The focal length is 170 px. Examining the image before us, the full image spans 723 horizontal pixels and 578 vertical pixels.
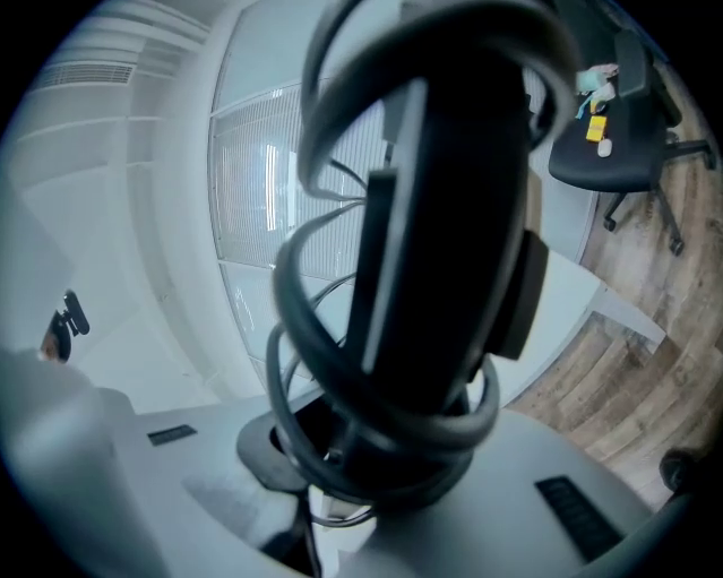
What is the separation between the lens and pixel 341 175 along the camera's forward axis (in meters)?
0.70

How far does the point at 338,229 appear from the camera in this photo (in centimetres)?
82.3

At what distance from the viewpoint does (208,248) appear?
43.21 inches

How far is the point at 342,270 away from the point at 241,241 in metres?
0.75

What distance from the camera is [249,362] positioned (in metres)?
1.54

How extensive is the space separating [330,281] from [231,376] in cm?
210.7

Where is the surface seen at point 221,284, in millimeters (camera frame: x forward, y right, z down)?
(1216, -1191, -41)

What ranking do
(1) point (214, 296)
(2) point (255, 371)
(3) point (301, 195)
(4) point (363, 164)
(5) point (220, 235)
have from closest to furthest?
1. (4) point (363, 164)
2. (3) point (301, 195)
3. (5) point (220, 235)
4. (1) point (214, 296)
5. (2) point (255, 371)

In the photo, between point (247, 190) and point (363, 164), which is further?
point (247, 190)

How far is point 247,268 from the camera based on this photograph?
1.08 m

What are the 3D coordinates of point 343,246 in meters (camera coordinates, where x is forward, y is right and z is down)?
(0.858, -0.093, -0.220)

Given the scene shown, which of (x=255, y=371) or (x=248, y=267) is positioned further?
(x=255, y=371)

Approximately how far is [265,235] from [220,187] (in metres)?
0.53

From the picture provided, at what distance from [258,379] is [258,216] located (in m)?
1.73

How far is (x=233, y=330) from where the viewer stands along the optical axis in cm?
141.0

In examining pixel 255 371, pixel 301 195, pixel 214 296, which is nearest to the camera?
pixel 301 195

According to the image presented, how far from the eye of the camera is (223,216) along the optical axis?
0.95 m

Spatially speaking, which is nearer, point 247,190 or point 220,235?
point 247,190

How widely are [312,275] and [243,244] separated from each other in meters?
0.56

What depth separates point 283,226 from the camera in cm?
89.1

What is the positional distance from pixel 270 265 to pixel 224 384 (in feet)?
7.11

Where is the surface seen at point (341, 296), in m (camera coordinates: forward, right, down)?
(0.997, -0.120, 0.047)

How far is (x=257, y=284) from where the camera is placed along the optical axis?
44.06 inches
